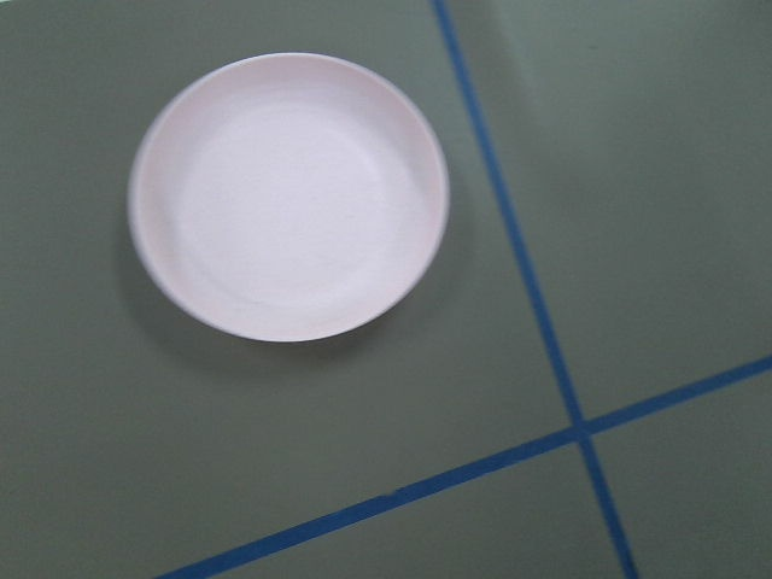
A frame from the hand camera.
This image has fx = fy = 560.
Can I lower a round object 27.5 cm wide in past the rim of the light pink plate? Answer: Nope.
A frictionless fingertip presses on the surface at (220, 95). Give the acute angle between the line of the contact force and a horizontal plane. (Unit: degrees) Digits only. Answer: 67
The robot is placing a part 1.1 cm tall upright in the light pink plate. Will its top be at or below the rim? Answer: Yep.
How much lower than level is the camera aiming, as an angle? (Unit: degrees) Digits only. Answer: 74
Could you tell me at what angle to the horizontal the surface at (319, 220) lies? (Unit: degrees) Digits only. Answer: 1
